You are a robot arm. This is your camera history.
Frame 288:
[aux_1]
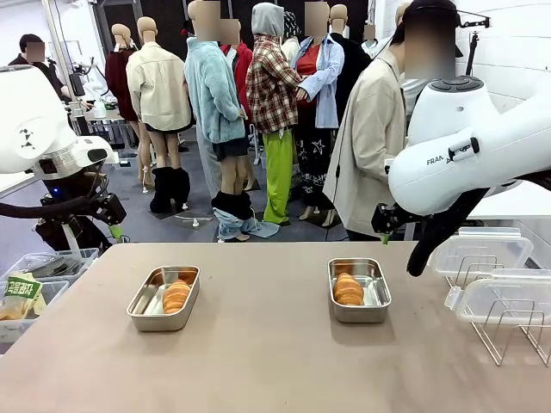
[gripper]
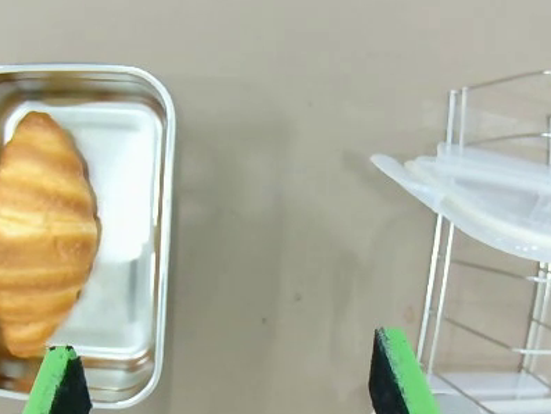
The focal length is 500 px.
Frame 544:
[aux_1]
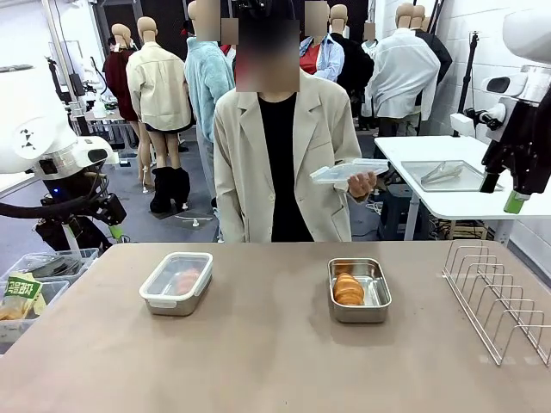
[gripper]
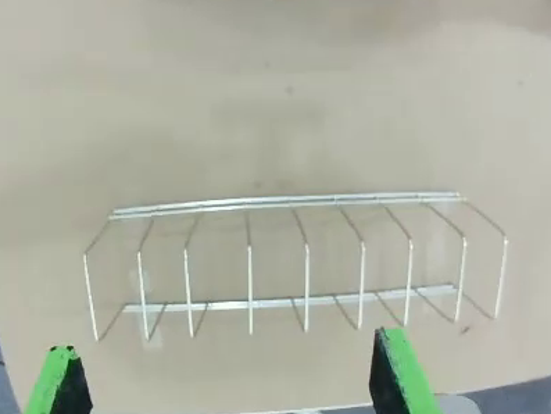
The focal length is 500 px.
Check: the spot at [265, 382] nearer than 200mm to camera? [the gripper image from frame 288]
no
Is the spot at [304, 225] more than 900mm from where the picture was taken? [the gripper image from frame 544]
no
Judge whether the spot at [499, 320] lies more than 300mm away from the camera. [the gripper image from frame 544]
yes
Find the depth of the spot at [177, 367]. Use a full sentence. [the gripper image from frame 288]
The range from the camera to the spot at [177, 367] is 307mm.
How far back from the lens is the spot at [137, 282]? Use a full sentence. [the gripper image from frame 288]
The picture puts the spot at [137, 282] at a depth of 306mm.
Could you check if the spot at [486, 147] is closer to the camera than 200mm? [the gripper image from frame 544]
no
